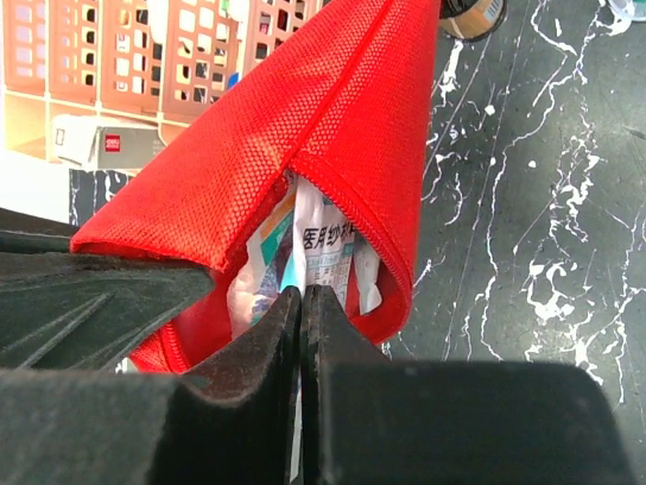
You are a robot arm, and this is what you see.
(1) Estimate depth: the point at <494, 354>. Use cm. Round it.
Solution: ~35 cm
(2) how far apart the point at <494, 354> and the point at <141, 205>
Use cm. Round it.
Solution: ~30 cm
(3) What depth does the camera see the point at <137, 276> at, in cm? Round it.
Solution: ~15 cm
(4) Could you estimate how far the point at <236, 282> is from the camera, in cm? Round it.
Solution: ~20 cm
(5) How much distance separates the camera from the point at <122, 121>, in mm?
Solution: ~390 mm
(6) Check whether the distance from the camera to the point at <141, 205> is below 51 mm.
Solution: no
